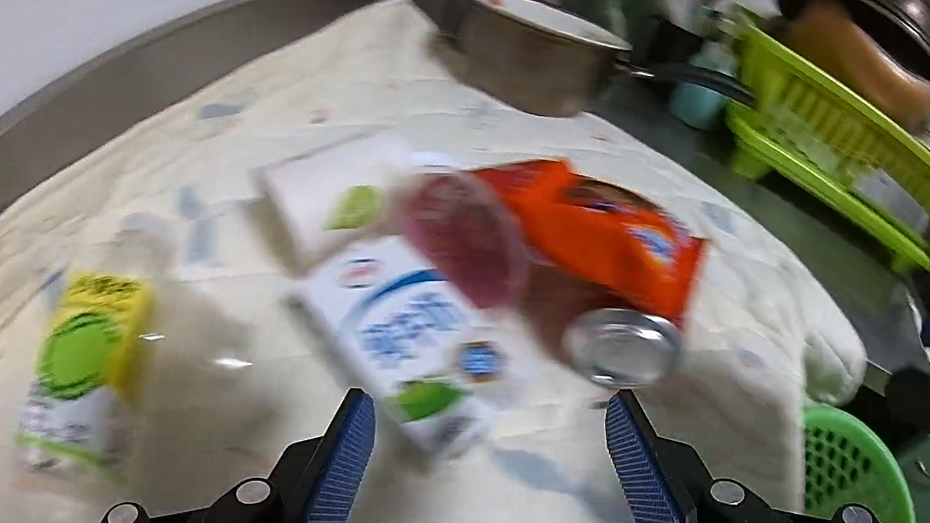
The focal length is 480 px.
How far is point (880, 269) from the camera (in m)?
0.49
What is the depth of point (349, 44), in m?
0.42
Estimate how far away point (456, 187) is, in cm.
24.5
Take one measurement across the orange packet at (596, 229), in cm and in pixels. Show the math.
Physical size: about 12.8 cm
Endpoints: (481, 169), (695, 281)
Apparent size = sqrt((695 - 481)^2 + (281 - 169)^2) = 242 px
